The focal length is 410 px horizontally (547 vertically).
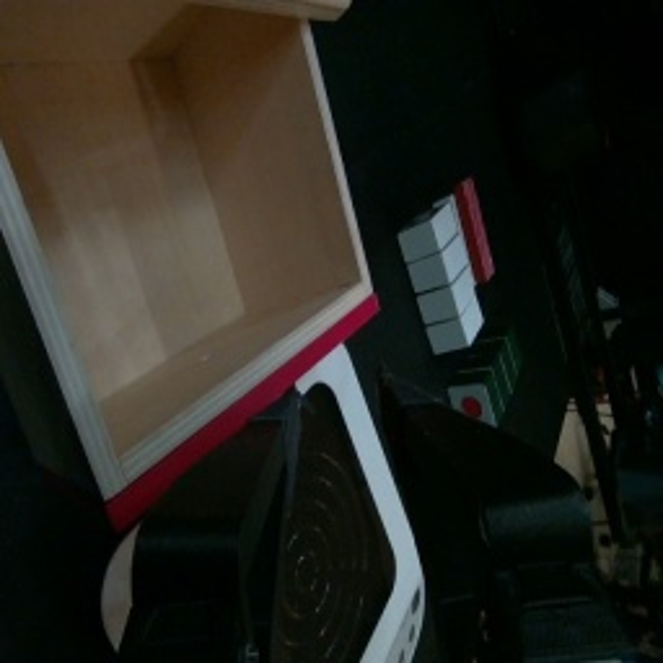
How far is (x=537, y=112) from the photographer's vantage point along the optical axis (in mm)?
556

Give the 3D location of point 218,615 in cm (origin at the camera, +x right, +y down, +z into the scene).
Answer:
(-1.9, 3.6, 6.8)

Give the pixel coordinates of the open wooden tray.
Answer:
[195,208]

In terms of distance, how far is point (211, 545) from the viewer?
0.228 ft

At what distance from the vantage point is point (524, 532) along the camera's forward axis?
0.235ft

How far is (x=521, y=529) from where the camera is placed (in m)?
0.07

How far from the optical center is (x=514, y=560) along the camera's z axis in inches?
2.81

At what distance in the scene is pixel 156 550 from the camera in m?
0.07

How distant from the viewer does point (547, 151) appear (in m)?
0.57

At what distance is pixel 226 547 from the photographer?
0.227 feet
